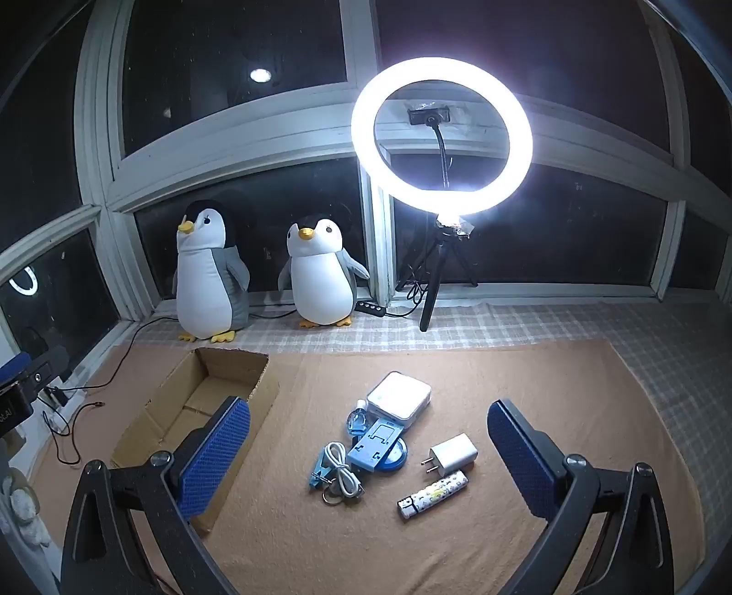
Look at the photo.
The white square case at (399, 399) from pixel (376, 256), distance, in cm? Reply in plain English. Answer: Pixel (376, 256) lies at a distance from the white square case at (399, 399) of about 29.8 centimeters.
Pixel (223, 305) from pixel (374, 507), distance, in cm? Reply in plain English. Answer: Pixel (374, 507) lies at a distance from pixel (223, 305) of about 47.1 centimeters.
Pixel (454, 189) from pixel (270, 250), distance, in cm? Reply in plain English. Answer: Pixel (270, 250) lies at a distance from pixel (454, 189) of about 42.5 centimeters.
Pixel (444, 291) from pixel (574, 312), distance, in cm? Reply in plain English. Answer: Pixel (574, 312) lies at a distance from pixel (444, 291) of about 32.6 centimeters.
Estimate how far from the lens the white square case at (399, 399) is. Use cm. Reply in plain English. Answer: Relative to the camera, the white square case at (399, 399) sits at a depth of 36.1 centimeters.
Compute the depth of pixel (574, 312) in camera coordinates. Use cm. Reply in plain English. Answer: Pixel (574, 312) has a depth from the camera of 53.3 centimeters.
